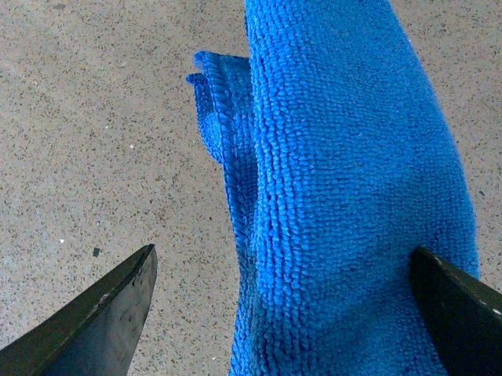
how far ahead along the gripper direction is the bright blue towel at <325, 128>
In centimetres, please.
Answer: Around 0.9 cm.
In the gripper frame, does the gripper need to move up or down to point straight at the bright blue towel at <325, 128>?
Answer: Up.
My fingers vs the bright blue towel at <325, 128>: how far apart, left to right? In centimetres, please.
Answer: 1.2 cm right.
